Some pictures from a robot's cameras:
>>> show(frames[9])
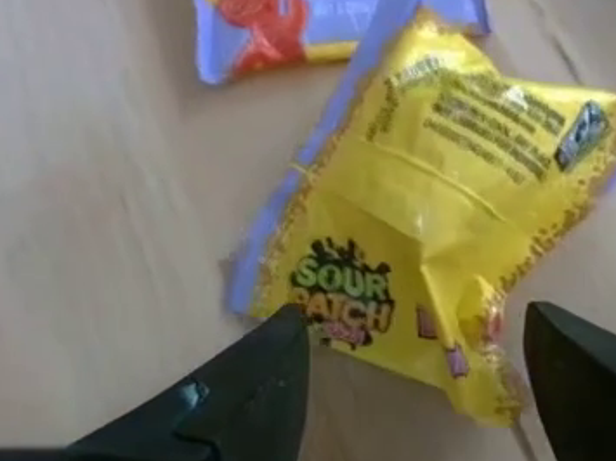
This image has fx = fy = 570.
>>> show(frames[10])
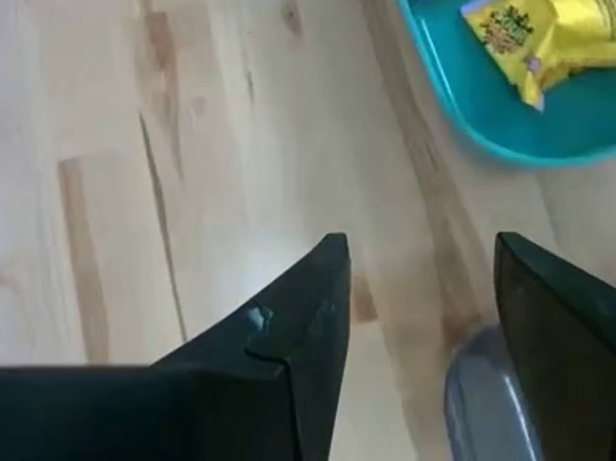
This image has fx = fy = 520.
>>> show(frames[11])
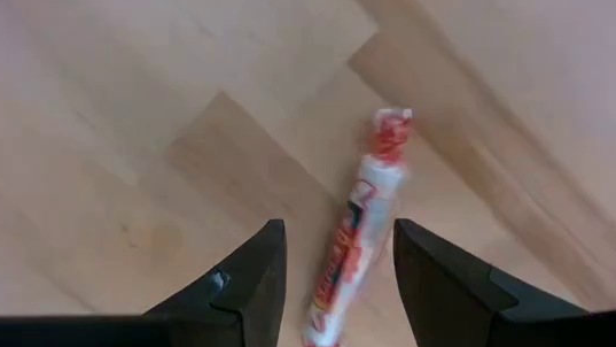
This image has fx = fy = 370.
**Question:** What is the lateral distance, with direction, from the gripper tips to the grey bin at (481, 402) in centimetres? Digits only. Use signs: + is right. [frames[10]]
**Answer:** +3.1

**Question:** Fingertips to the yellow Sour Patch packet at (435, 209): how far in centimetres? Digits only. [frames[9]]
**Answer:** 2.5

